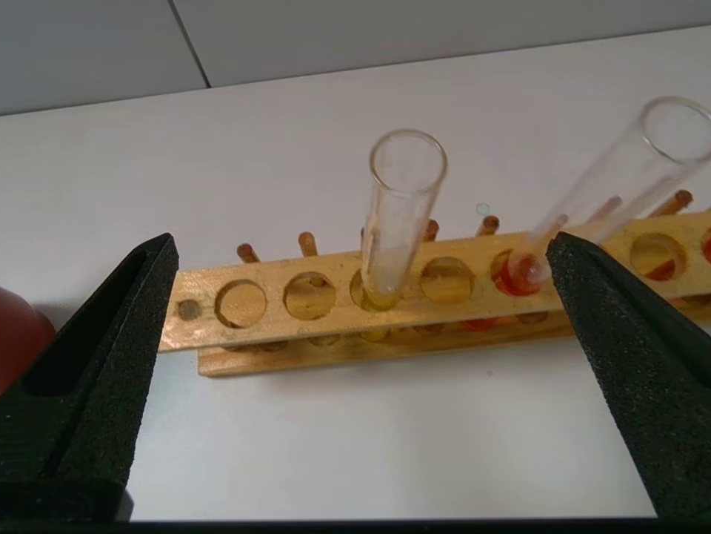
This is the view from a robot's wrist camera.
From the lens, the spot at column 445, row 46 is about 13.9 inches away.
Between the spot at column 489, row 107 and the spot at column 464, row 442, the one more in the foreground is the spot at column 464, row 442.
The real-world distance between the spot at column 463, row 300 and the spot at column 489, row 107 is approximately 7.7 inches.
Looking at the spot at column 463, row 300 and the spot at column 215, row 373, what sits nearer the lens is the spot at column 463, row 300.
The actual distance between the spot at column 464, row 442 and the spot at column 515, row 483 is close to 1.3 inches.
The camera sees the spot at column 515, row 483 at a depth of 10.2 inches.
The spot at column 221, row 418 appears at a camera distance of 10.8 inches.
